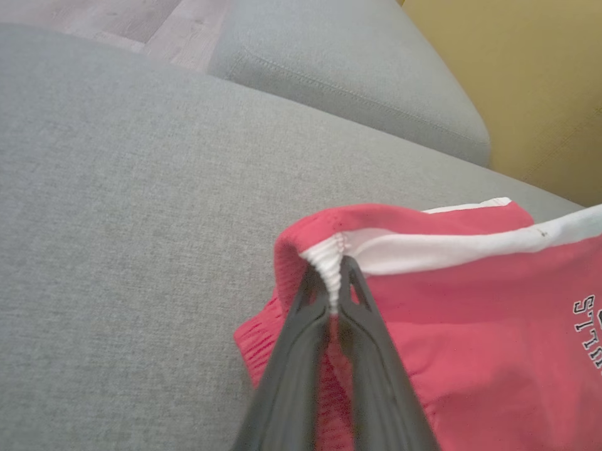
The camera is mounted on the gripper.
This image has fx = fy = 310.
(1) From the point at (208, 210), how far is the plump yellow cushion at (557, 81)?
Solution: 70.7cm
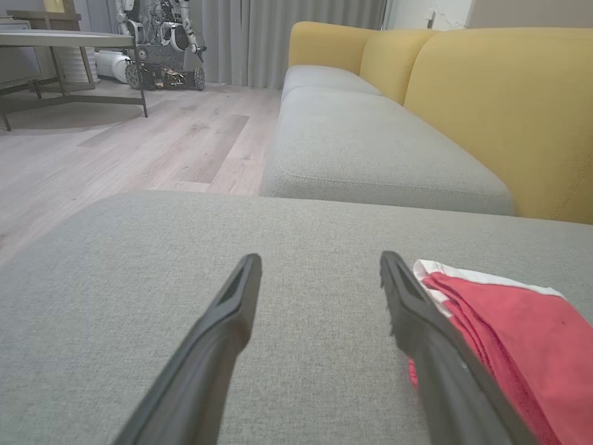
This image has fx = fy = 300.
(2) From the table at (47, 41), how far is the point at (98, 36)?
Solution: 25.7cm
